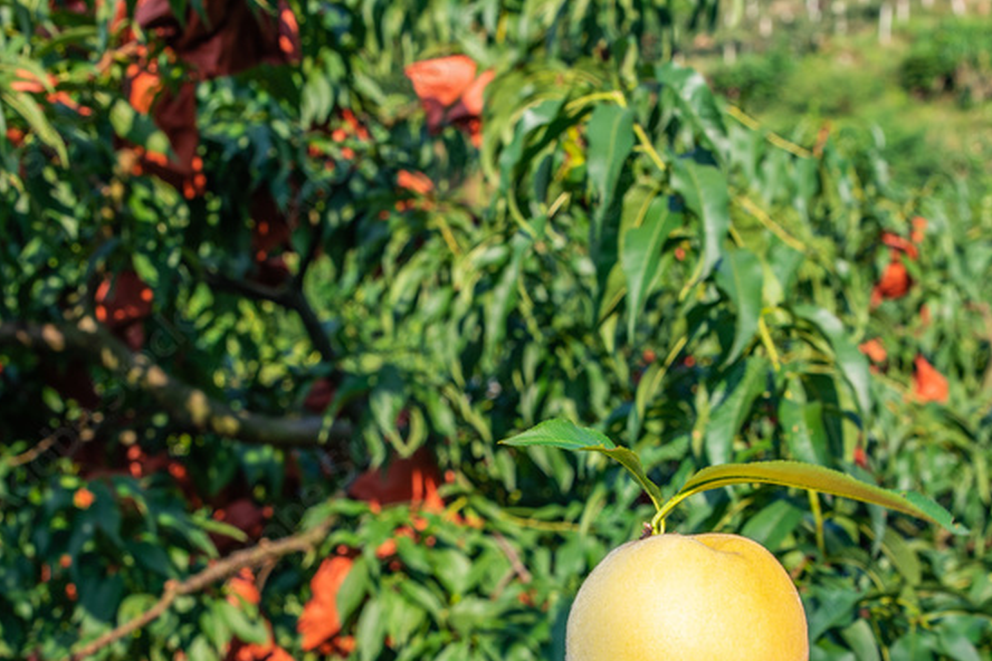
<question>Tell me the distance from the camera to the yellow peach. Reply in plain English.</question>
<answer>It's 19.9 inches away.</answer>
